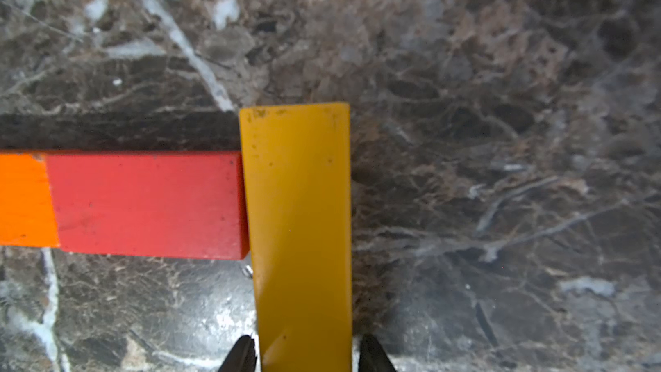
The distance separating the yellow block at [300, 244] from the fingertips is 4.0 cm.
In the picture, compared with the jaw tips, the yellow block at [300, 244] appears higher.
